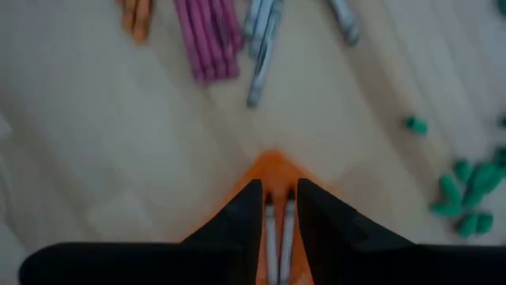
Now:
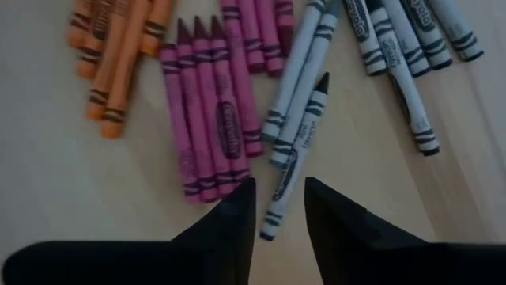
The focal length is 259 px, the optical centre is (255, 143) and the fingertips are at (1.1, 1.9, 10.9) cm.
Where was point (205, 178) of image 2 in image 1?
[206, 64]
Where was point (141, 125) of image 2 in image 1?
[160, 32]
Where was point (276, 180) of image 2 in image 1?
[254, 66]
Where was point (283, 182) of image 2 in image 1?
[259, 64]
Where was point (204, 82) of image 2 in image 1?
out of view
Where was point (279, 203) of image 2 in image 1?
[258, 79]
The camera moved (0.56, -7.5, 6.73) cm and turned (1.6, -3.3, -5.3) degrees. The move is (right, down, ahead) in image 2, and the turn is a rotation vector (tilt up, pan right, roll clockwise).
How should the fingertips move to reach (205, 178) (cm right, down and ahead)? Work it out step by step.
Same point in image 1: (206, 64)
Lens distortion: small
Corrected for the turn = (206, 64) rotated by (-1.6, 3.3, 5.3) degrees = (229, 69)
Shift in y = 69 - 178 = -109 px
Pixels from centre = 69 - 143 = -74 px
Depth = (focal length * move down - pixels from centre * move ahead) / shift = (259 * (-7.5) - (-74) * 6.73) / (-109) = (-1942.5 - (-498.02)) / (-109) = -1444.48 / (-109) = 13.3 cm
Right of the camera = (x - centre x) * depth / focal length = (205 - 255) * 13.3 / 259 = -2.6 cm
Down from the camera = (y - centre y) * depth / focal length = (178 - 143) * 13.3 / 259 = 1.8 cm
Offset = (right, down, depth) - fingertips = (-2.6, 1.8, 13.3) - (1.1, 1.9, 10.9) = (-3.7, -0.1, 2.4) cm
Between the fingers? no
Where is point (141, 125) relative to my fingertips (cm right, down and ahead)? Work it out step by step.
Same point in image 1: (160, 32)
Lens distortion: small
Corrected for the turn = (160, 32) rotated by (-1.6, 3.3, 5.3) degrees = (187, 35)
Shift in y = 35 - 125 = -90 px
Pixels from centre = 35 - 143 = -108 px
Depth = (focal length * move down - pixels from centre * move ahead) / shift = (259 * (-7.5) - (-108) * 6.73) / (-90) = (-1942.5 - (-726.84)) / (-90) = -1215.66 / (-90) = 13.5 cm
Right of the camera = (x - centre x) * depth / focal length = (141 - 255) * 13.5 / 259 = -5.9 cm
Down from the camera = (y - centre y) * depth / focal length = (125 - 143) * 13.5 / 259 = -0.9 cm
Offset = (right, down, depth) - fingertips = (-5.9, -0.9, 13.5) - (1.1, 1.9, 10.9) = (-7.0, -2.8, 2.6) cm
Between the fingers? no
